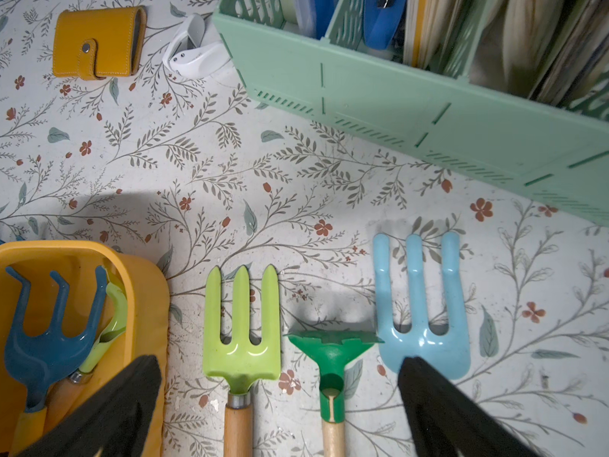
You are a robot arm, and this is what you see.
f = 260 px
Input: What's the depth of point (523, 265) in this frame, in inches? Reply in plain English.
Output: Along the camera's viewing axis, point (523, 265) is 8.6 inches out.
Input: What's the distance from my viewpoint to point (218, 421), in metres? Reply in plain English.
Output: From where the picture was taken, point (218, 421) is about 0.225 metres away.
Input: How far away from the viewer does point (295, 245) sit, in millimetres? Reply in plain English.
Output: Point (295, 245) sits 238 millimetres from the camera.
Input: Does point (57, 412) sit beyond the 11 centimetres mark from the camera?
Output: yes
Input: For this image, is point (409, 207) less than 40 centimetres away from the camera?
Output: yes
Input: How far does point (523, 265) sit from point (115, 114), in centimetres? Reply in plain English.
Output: In the real scene, point (115, 114) and point (523, 265) are separated by 42.2 centimetres, point to point.
